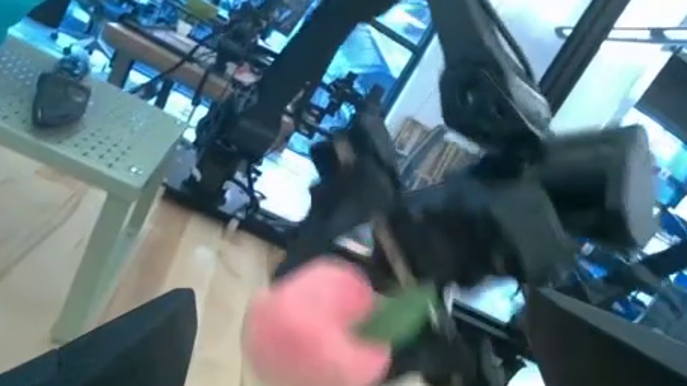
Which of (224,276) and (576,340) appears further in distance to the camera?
(224,276)

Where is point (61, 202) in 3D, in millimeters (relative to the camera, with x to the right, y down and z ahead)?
(-293, 10, 495)

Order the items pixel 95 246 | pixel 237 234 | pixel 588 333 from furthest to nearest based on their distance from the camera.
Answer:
pixel 237 234, pixel 95 246, pixel 588 333

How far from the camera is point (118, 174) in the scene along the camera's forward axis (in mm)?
299

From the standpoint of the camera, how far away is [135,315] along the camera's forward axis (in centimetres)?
8.5

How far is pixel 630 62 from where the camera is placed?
442.3cm

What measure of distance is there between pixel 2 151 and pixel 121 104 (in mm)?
208

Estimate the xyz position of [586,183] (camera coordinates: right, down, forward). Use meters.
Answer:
(0.141, -0.005, 0.289)

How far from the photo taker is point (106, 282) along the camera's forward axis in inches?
16.46

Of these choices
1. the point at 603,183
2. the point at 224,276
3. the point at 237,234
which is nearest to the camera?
the point at 603,183

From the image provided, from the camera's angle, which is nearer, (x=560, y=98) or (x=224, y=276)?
(x=224, y=276)

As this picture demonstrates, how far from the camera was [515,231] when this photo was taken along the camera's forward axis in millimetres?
255

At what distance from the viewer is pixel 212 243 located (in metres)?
0.597

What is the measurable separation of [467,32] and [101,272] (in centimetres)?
31.9

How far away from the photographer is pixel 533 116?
1.133 feet

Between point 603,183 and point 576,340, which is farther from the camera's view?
point 603,183

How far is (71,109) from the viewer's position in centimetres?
32.4

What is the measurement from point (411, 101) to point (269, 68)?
4101 mm

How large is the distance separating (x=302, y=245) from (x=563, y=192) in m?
0.160

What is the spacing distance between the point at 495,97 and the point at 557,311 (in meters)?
0.269

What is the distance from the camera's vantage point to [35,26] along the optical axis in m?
3.657

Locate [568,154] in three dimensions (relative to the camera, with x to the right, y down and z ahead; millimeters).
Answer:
(137, -23, 304)

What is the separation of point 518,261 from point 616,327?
17.8 centimetres
